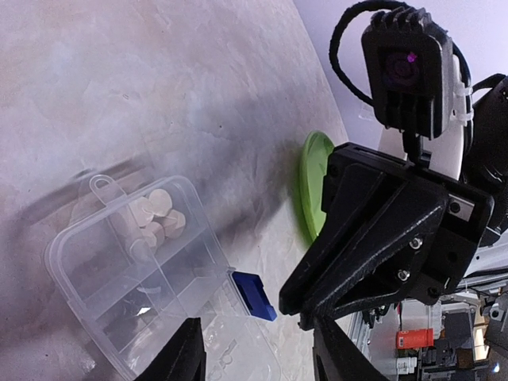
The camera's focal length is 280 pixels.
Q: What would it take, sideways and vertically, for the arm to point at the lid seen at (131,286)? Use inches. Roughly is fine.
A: Left: 2 inches and up: 0 inches.
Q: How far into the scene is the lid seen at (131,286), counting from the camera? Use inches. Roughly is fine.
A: 4 inches.
